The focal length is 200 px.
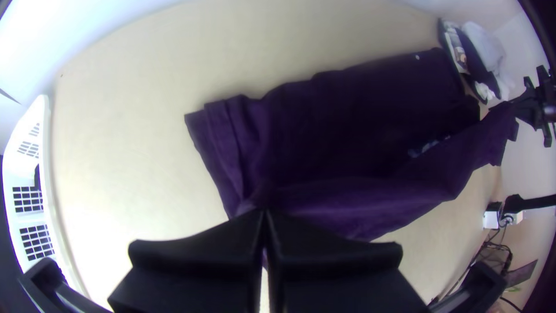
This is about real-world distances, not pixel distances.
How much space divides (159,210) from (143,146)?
3.16 inches

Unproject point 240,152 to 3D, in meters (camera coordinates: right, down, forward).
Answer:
(-0.024, -0.009, 0.202)

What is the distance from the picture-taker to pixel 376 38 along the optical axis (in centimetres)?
28.6

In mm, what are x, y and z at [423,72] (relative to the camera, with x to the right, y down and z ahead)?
(316, -174, 272)

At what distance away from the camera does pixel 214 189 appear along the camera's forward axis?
0.723 ft

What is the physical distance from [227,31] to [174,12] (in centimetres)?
11.7

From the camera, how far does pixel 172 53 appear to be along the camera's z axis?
0.24 meters

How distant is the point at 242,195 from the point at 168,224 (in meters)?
0.10

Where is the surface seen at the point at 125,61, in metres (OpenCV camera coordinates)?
(-0.215, -0.155, 0.228)

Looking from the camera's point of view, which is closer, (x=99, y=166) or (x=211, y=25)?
(x=99, y=166)

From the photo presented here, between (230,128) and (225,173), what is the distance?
47mm

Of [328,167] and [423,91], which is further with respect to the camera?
[423,91]

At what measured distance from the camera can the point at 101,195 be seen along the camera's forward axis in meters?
0.20

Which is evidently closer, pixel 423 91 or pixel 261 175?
pixel 261 175

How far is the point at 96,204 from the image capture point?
0.650 ft

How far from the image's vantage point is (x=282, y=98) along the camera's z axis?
0.722ft

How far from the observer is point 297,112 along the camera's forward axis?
217 millimetres

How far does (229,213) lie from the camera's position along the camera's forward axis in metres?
0.21

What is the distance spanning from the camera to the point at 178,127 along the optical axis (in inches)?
8.85

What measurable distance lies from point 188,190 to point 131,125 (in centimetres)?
11.9

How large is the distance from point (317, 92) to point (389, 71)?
0.17 metres
